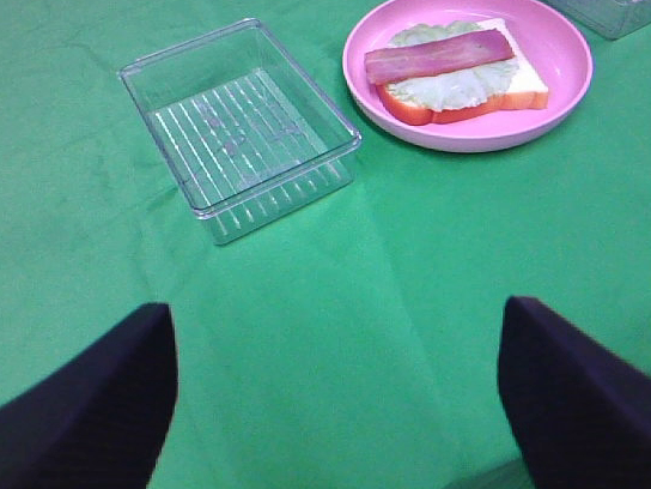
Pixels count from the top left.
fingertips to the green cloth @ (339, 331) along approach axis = 226 millimetres
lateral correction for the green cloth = 6 millimetres right
